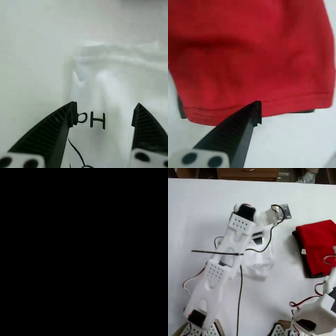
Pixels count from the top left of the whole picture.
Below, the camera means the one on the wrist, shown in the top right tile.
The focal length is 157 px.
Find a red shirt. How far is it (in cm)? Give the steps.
Position in the image: (248, 52)
Edges: (168, 63), (334, 63)
Size in the image = 334 - 168 = 166 px
True size ~ 15.0 cm
Distance from the camera = focal length * true size / size in the image = 157 * 15.0 / 166 = 14.2 cm
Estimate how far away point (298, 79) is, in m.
0.15
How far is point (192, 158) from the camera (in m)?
0.07
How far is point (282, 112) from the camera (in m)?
0.15
